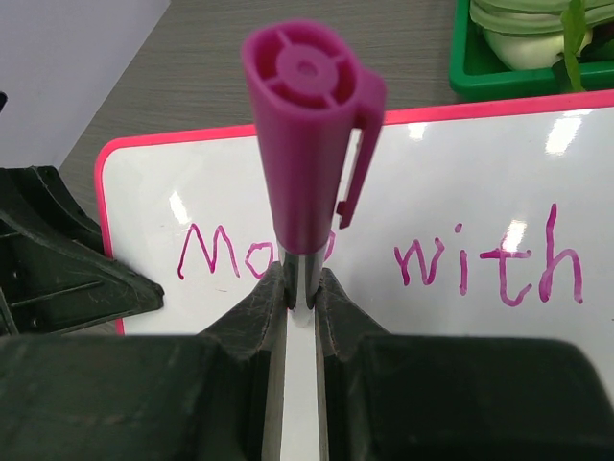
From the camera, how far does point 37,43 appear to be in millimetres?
559

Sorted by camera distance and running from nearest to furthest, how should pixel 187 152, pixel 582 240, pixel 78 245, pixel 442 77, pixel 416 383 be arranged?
pixel 416 383 < pixel 582 240 < pixel 187 152 < pixel 78 245 < pixel 442 77

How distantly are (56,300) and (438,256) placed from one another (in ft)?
0.71

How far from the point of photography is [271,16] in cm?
53.7

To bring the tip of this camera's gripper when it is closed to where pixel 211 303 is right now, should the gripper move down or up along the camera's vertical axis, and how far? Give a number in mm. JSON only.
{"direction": "down", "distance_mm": 24}

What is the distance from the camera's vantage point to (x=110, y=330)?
385 millimetres

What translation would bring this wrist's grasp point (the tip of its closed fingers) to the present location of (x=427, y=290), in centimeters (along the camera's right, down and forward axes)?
(5.4, 0.8, 1.4)

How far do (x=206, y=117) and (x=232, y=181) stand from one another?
33.9 cm

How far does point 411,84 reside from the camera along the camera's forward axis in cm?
39.3

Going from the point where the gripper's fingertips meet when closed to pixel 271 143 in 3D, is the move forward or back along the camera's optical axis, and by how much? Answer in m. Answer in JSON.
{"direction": "back", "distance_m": 0.100}

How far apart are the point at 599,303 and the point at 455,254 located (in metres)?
0.05

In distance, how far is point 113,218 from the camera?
23.2cm

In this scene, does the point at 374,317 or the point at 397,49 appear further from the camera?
the point at 397,49

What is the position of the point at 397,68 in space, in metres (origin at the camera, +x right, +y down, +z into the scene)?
(0.098, -0.177, 0.410)

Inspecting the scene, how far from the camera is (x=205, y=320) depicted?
0.711ft

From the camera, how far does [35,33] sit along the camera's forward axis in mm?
553

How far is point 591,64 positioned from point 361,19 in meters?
0.28

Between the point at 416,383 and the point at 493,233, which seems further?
the point at 493,233

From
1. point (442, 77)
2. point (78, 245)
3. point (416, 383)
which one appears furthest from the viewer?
point (442, 77)

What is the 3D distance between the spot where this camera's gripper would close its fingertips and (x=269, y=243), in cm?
4.6

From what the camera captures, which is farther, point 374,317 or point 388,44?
point 388,44

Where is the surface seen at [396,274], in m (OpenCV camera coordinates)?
(0.039, 0.020, 0.167)

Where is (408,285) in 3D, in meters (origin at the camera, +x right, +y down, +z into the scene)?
(0.044, 0.025, 0.166)

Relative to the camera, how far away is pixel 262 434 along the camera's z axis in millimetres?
68

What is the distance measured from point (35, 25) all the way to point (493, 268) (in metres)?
0.70

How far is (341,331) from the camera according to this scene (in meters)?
0.08

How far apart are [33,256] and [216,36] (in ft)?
1.55
